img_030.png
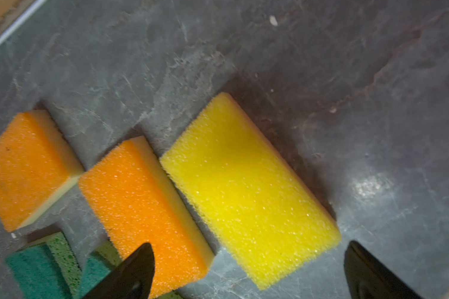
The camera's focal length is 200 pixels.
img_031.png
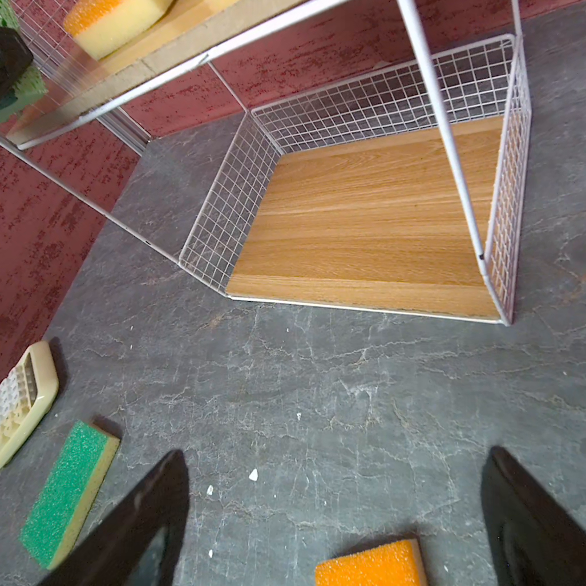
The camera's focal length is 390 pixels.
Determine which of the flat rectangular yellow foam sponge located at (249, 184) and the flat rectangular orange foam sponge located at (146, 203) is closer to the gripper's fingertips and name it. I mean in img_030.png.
the flat rectangular yellow foam sponge
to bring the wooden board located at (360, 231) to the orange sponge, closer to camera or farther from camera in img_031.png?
closer
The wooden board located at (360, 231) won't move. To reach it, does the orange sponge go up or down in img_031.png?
up
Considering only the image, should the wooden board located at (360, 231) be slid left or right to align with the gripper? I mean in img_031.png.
left
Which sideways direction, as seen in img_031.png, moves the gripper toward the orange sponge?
right
